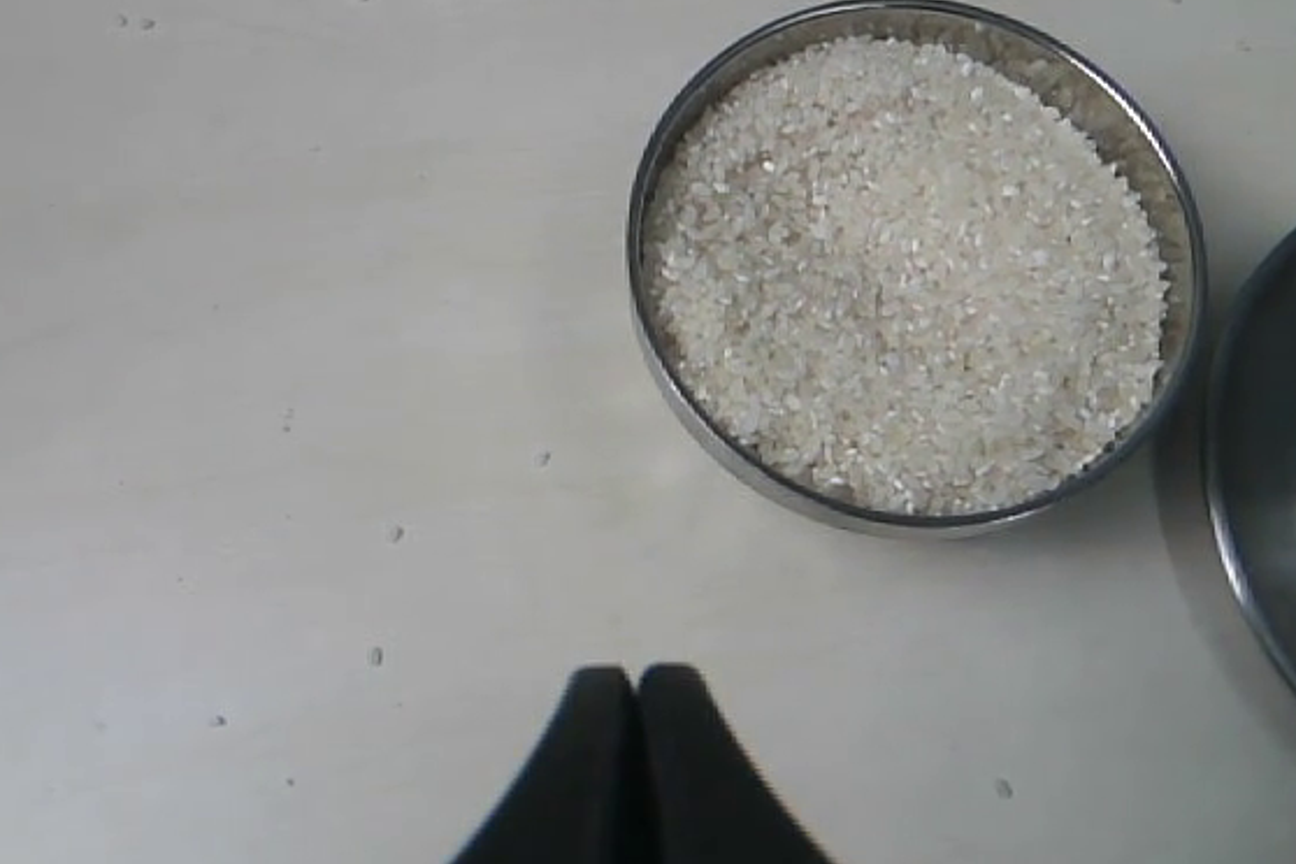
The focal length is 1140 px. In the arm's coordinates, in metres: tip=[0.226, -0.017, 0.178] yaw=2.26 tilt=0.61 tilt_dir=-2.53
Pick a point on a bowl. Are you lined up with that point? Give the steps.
Bowl: pixel (1025, 54)
Going straight down, the gripper lands at: (587, 745)
Error right in the image ≈ 0.108 m
Error up in the image ≈ 0.172 m
Image right, in the arm's axes = (cos(yaw), sin(yaw)) = (cos(2.26), sin(2.26)) = (-0.636, 0.772)
Image up, in the arm's axes = (-sin(yaw), cos(yaw)) = (-0.772, -0.636)
Move = error right · image right + error up · image up = 0.108 · (-0.636, 0.772) + 0.172 · (-0.772, -0.636) = (-0.201, -0.026) m
New position = tip + move = (0.226, -0.017) + (-0.201, -0.026) = (0.025, -0.043) m
Distance to move = √((-0.201)² + (-0.026)²) = 0.203 m
Lined up (within 0.02 m)? 0.203 ≥ 0.02, so no
